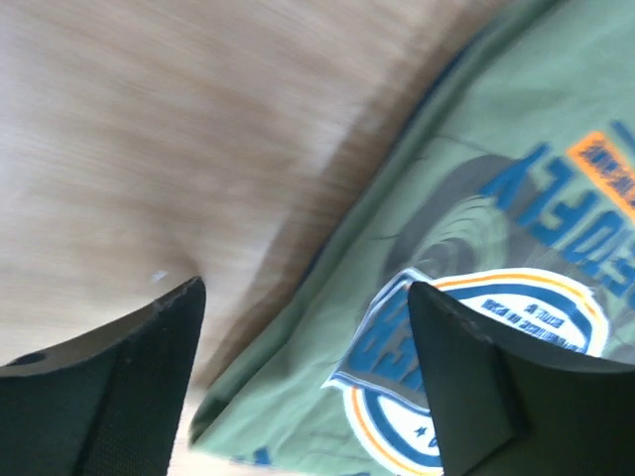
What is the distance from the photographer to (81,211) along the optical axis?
0.13 metres

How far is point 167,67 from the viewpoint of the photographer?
0.380 ft

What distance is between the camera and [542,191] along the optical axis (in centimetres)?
14.4

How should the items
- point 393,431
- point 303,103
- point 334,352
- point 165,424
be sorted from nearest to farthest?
1. point 165,424
2. point 303,103
3. point 334,352
4. point 393,431

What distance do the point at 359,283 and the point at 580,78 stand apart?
3.83 inches

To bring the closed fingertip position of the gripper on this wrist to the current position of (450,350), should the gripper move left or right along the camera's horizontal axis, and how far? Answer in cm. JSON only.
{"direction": "right", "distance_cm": 3.9}

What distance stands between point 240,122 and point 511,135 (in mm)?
90

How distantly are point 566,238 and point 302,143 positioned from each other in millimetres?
115

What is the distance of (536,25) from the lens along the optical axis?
0.12 meters

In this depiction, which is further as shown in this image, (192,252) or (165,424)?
(192,252)

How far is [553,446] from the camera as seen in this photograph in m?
0.07

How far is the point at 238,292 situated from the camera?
16.0cm

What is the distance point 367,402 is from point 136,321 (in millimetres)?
115

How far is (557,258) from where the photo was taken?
16.6 centimetres

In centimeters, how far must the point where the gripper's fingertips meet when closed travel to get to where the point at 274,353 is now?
3.1

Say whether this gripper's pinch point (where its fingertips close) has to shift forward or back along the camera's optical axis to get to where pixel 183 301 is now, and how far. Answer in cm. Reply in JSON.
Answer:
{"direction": "back", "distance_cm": 2.7}

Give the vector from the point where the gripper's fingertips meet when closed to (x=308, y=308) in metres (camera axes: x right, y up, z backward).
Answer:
(-0.001, -0.008, -0.001)

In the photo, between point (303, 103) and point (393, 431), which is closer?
point (303, 103)

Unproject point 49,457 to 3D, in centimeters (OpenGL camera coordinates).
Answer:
(-4.4, -3.6, -6.3)

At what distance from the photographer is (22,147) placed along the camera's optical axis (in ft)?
0.37

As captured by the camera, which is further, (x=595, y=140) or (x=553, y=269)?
(x=553, y=269)

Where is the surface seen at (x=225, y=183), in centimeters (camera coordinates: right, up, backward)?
(-3.3, 2.0, -13.8)

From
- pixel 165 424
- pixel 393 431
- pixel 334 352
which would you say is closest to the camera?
pixel 165 424

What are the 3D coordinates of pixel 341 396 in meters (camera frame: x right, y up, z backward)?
(0.010, -0.068, -0.170)

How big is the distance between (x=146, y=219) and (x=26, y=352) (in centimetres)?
6.8

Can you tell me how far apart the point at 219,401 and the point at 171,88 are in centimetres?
12.0

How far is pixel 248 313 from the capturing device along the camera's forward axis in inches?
6.54
